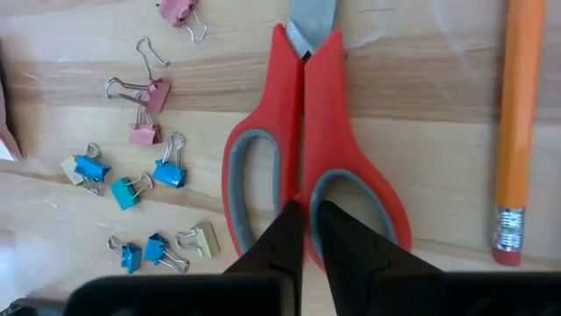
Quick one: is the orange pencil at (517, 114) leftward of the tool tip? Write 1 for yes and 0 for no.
0
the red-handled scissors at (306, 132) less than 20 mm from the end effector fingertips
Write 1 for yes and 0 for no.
0
